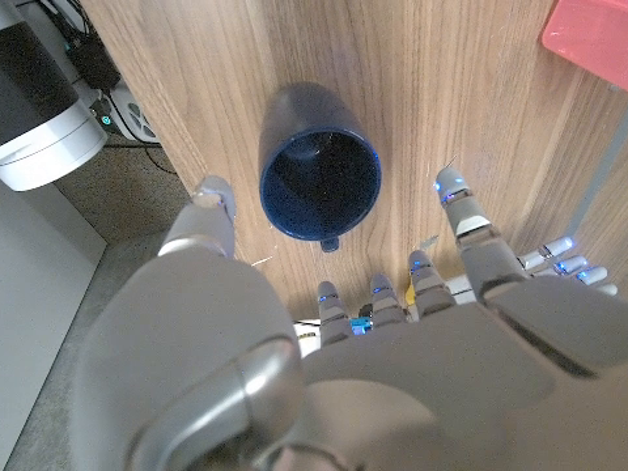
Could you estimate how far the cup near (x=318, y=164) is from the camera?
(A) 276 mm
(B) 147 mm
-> A
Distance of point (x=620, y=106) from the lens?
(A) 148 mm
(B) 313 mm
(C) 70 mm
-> B
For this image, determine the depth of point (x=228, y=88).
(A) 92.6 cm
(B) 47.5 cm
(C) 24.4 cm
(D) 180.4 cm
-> C
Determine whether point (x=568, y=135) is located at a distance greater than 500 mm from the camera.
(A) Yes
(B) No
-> B
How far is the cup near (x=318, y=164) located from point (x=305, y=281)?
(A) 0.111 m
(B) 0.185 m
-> B
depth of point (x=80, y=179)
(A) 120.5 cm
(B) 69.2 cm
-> A
